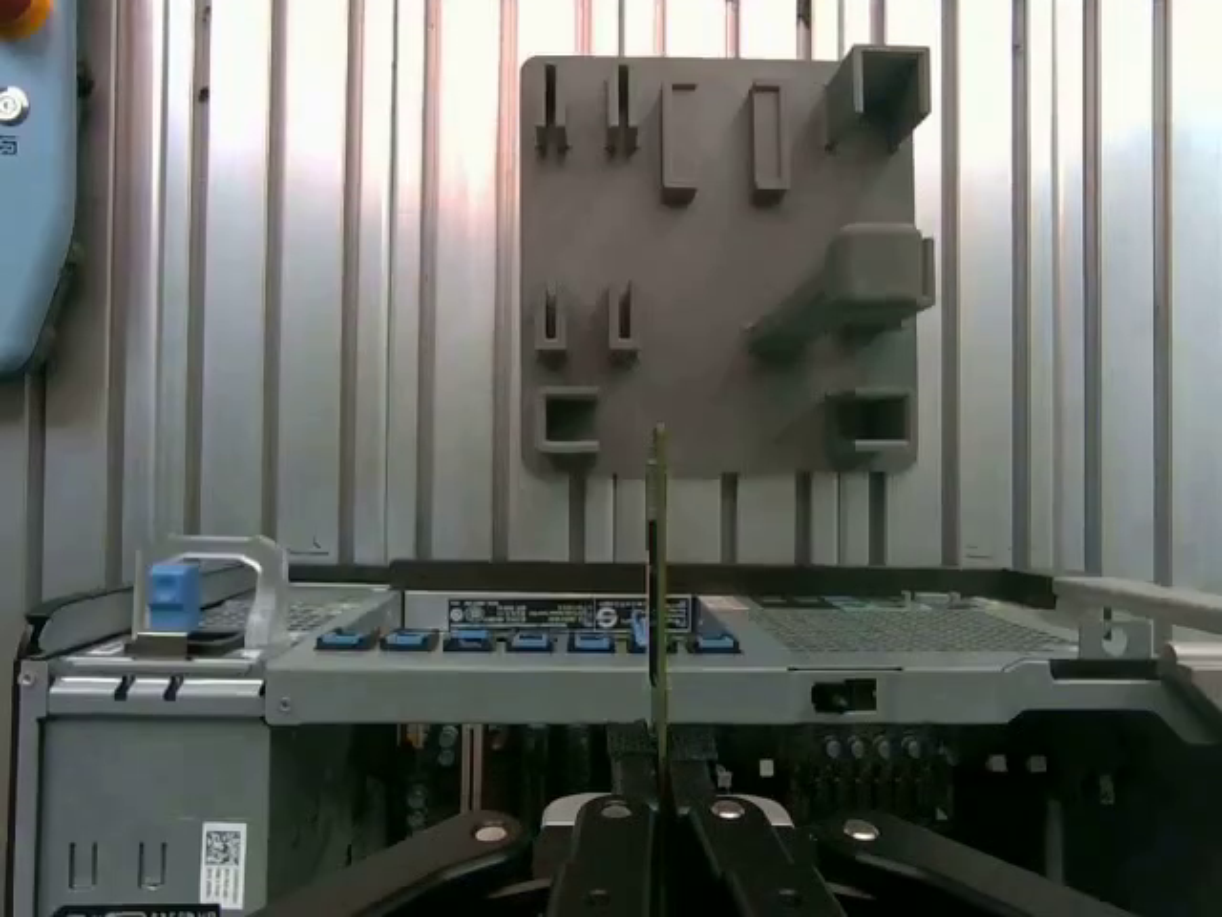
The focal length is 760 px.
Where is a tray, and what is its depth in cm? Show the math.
Pixel: (716, 268)
Edges: (725, 60), (728, 475)
Span in the image = √((728 - 725)² + (475 - 60)²) = 415 px
Real span ≈ 21.7 cm
Distance from the camera = focal length × real span / span in the image = 760 × 21.7 / 415 = 39.7 cm
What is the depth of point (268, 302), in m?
0.388
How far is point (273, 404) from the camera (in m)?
0.387
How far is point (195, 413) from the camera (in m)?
0.385
